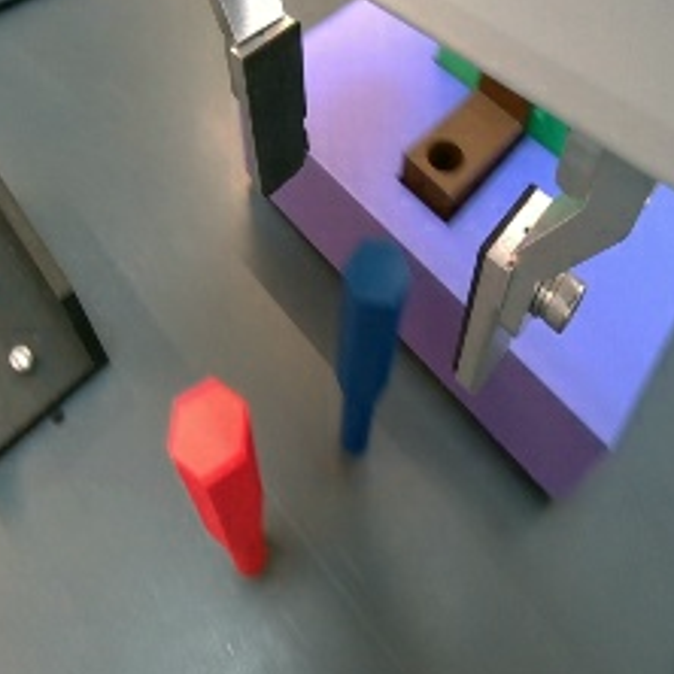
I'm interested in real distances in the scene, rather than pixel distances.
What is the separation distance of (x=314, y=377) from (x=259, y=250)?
74 millimetres

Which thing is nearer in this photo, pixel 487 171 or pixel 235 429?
pixel 235 429

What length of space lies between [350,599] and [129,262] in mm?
189

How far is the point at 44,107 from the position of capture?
1.083 ft

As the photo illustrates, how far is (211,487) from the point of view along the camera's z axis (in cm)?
12.7

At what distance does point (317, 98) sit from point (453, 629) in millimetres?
213

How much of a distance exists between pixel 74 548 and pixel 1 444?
0.053 metres

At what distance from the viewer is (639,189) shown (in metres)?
0.083

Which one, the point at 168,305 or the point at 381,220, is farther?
the point at 168,305

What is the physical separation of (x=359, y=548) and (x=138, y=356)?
0.452 feet

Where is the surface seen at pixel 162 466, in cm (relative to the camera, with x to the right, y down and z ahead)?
(-8.4, 4.7, 22.7)

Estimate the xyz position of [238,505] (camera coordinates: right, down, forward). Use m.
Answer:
(-0.030, 0.039, 0.143)

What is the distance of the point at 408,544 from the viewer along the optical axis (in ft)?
0.713

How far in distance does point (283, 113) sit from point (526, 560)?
0.181m

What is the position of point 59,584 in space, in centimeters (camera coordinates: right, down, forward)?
(-12.0, 8.1, 20.3)

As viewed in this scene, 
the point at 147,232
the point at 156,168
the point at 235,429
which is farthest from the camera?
the point at 156,168

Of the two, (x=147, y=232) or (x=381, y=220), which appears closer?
(x=381, y=220)

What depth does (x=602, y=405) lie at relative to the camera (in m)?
0.190

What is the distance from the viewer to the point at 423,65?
281mm

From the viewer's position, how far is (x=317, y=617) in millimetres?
202

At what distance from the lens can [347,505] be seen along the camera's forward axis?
22.4 centimetres

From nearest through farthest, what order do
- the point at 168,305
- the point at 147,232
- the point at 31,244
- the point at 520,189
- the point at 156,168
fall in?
1. the point at 31,244
2. the point at 520,189
3. the point at 168,305
4. the point at 147,232
5. the point at 156,168

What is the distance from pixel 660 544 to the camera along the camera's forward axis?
222mm
